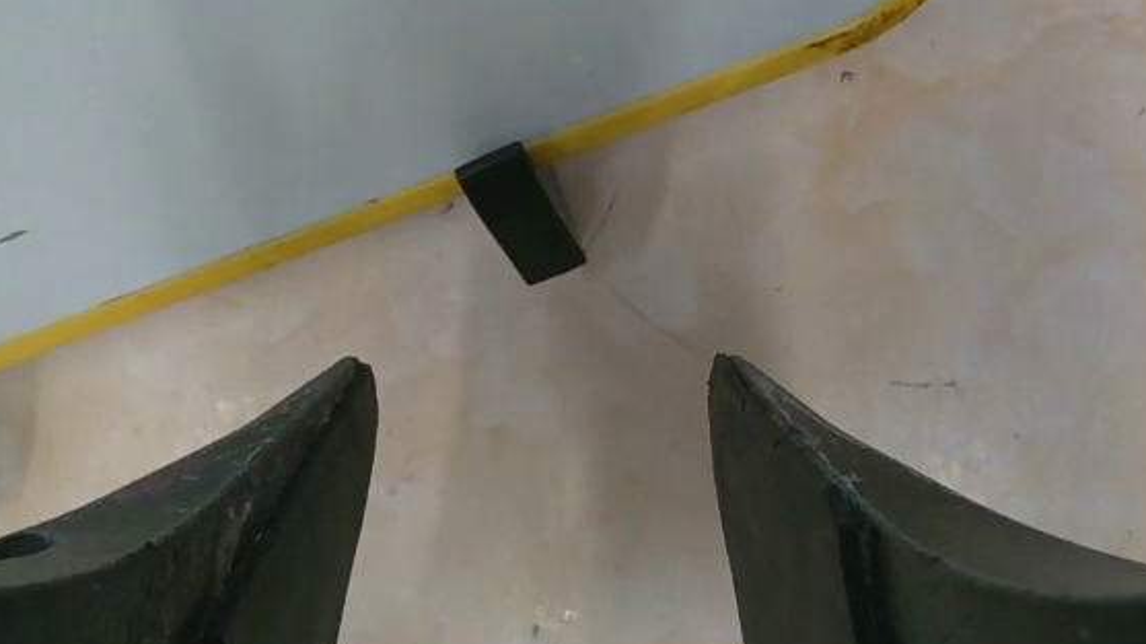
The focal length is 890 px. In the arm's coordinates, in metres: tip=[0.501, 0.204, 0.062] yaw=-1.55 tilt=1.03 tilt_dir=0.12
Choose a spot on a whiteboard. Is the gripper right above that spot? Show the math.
Whiteboard: pixel (132, 1)
Spot straight below the gripper: (577, 379)
Error right in the picture ≈ -0.054 m
Error up in the picture ≈ 0.052 m
Picture right, in the arm's axes = (cos(yaw), sin(yaw)) = (cos(-1.55), sin(-1.55)) = (0.021, -1.000)
Picture up, in the arm's axes = (-sin(yaw), cos(yaw)) = (1.000, 0.021)
Move = error right * picture right + error up * picture up = -0.054 * (0.021, -1.000) + 0.052 * (1.000, 0.021) = (0.051, 0.055) m
Goal = tip + move = (0.501, 0.204) + (0.051, 0.055) = (0.552, 0.259) m
Distance to move = sqrt(0.051^2 + 0.055^2) = 0.075 m
Lined up (within 0.02 m)? 0.075 >= 0.02, so no
